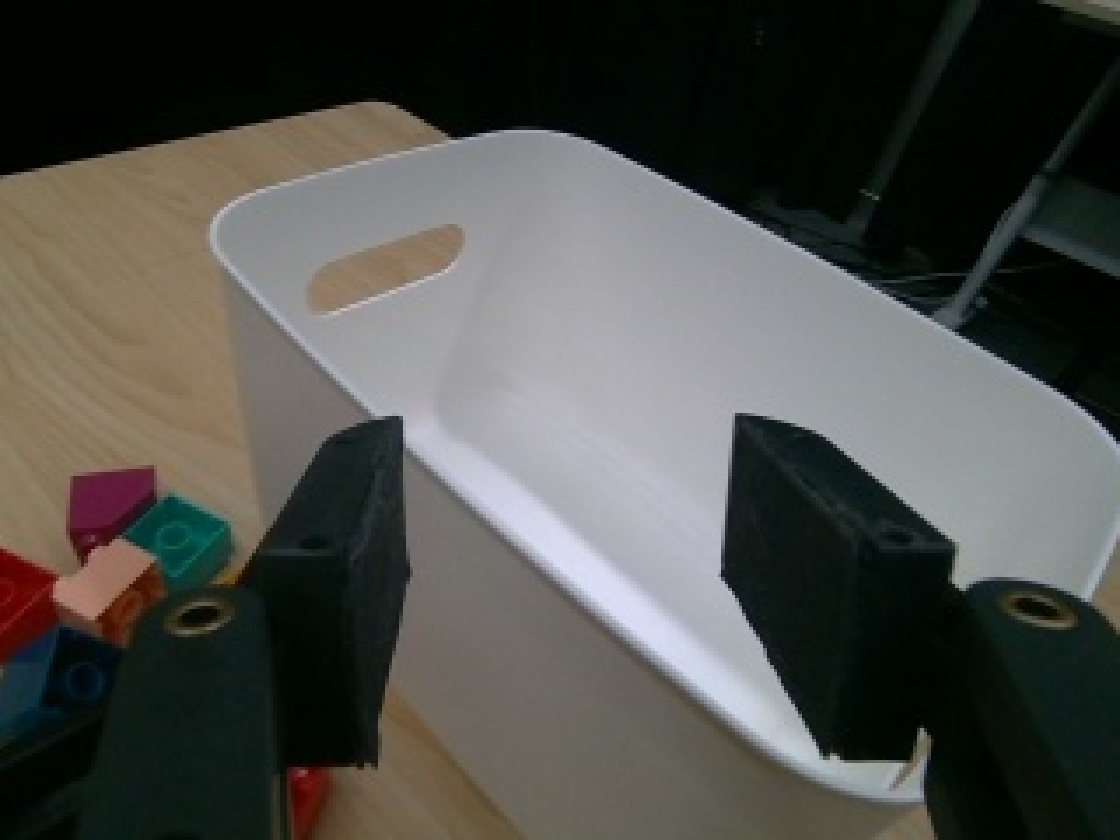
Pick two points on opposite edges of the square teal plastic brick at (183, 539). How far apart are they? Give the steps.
Physical size ≈ 3.7 cm
Edges: (155, 508), (214, 573)
Size in pixels = sqrt((214 - 155)^2 + (573 - 508)^2) = 88 px
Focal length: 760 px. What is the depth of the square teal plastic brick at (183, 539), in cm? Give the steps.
Distance from the camera = focal length * physical size / size in pixels = 760 * 3.7 / 88 = 32.0 cm
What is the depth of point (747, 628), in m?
0.330
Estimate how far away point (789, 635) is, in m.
0.083
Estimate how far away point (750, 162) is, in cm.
200.5
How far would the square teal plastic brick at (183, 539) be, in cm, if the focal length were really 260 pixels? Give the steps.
Distance from the camera = focal length * physical size / size in pixels = 260 * 3.7 / 88 = 10.9 cm
